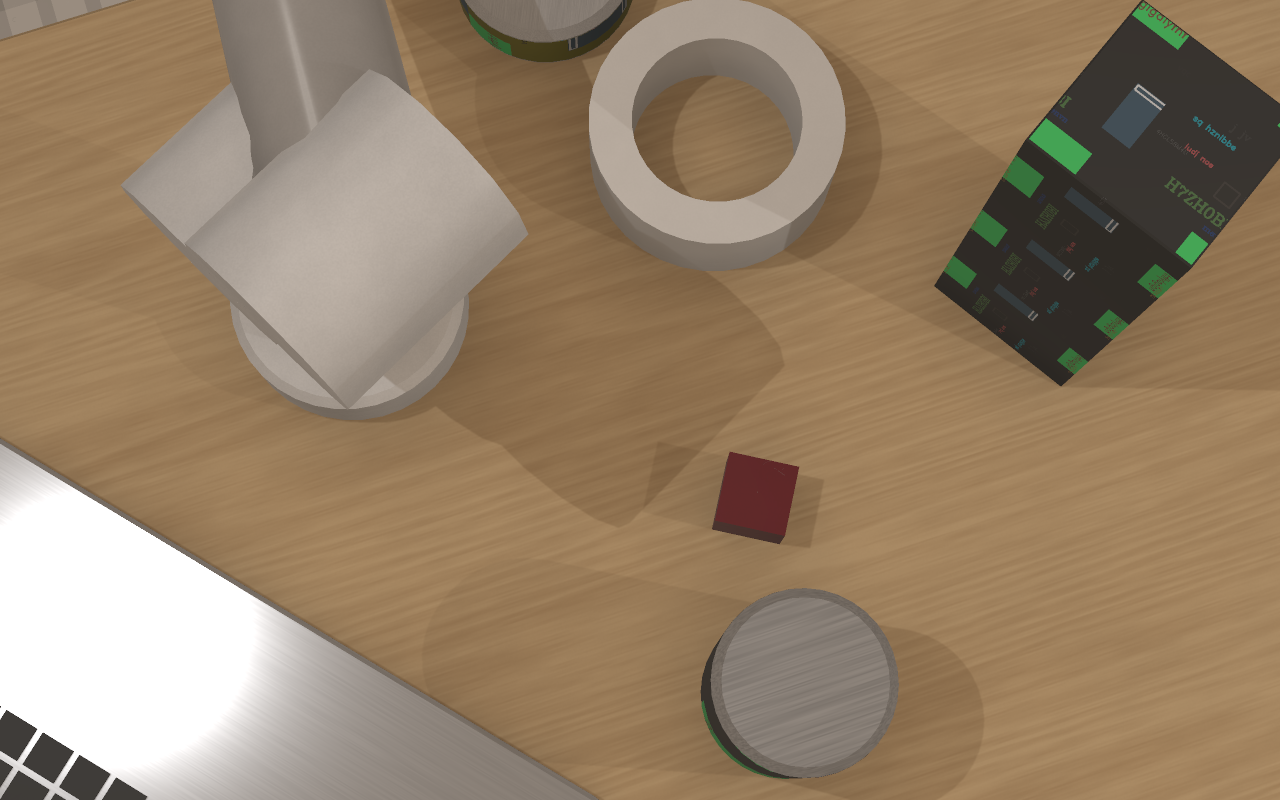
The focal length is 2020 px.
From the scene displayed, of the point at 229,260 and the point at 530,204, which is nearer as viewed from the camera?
the point at 229,260

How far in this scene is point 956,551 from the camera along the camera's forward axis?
0.911 m

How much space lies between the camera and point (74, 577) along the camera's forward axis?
0.893m

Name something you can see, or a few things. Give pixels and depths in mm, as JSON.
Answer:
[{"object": "block", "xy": [755, 498], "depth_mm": 883}]

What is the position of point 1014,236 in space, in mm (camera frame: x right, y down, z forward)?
(150, -65, 808)

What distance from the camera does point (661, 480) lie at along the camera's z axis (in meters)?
0.916

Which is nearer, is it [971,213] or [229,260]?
[229,260]

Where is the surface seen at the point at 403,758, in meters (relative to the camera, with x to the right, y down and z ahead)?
(-0.103, 0.156, 0.880)

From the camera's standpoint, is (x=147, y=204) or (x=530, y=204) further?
(x=530, y=204)

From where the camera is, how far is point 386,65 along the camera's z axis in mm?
705

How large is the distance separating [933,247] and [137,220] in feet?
1.211

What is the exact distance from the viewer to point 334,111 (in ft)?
2.227

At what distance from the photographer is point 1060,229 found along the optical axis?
76.8 cm

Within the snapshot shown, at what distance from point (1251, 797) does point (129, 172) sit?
0.582 meters

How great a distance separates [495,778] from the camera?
2.882 ft

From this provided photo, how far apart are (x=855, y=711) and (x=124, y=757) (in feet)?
1.060

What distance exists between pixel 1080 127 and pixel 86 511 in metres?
0.464

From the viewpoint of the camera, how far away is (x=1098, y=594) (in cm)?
90.8
